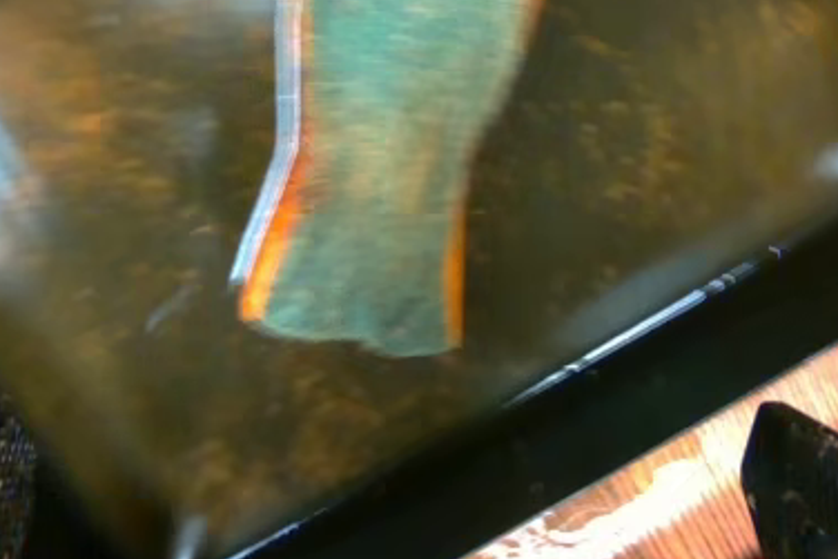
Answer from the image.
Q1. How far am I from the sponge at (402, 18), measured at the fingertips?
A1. About 4.6 inches from the sponge.

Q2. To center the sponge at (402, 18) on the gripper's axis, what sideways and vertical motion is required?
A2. You'd move 0.2 inches right and 1.2 inches up.

